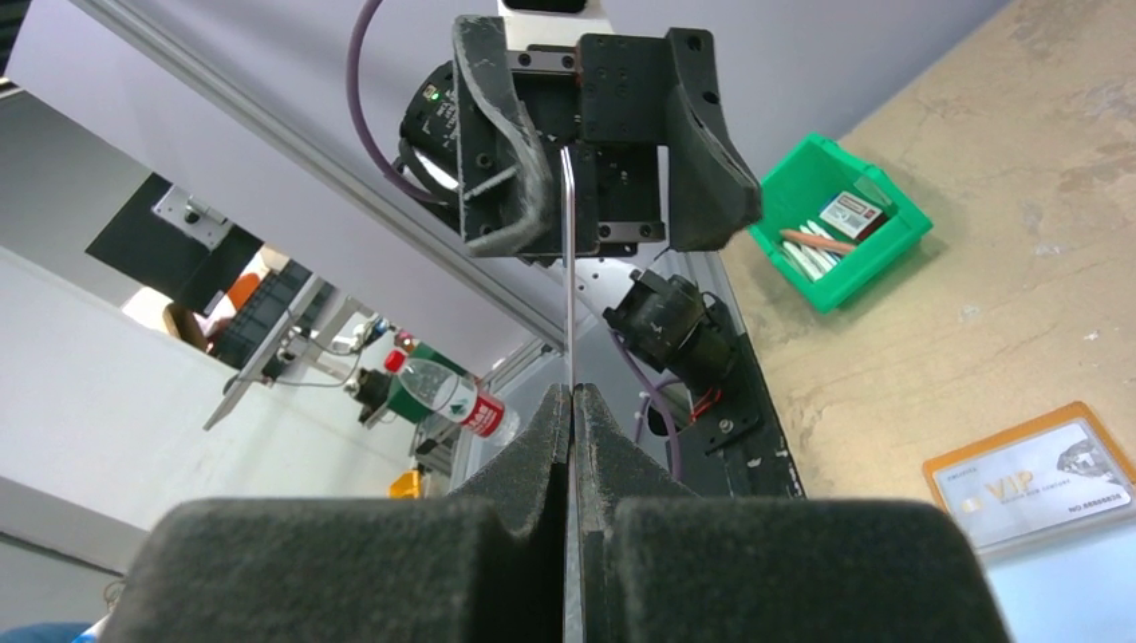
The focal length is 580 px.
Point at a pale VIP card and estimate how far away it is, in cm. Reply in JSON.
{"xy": [1042, 481], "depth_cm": 35.1}
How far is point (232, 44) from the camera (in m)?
0.72
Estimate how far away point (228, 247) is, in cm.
112.8
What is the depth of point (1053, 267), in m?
0.43
